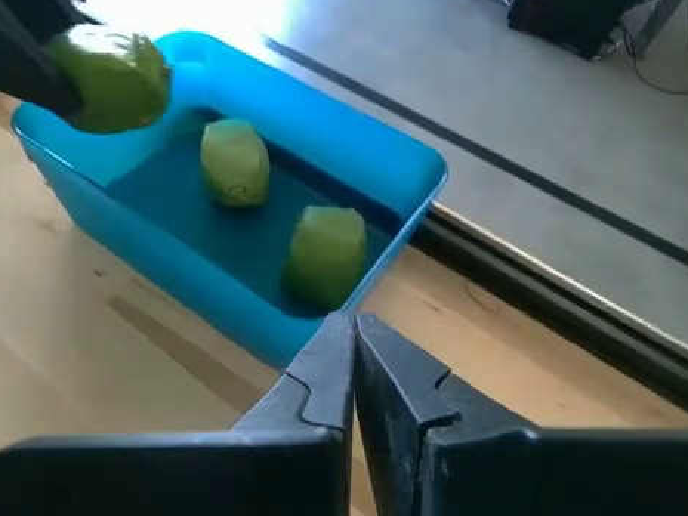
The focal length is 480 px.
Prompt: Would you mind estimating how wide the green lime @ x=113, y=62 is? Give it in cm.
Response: 3.7 centimetres

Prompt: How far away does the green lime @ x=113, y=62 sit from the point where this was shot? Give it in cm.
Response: 19.1 centimetres

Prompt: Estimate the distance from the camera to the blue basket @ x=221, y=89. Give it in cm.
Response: 30.2 centimetres

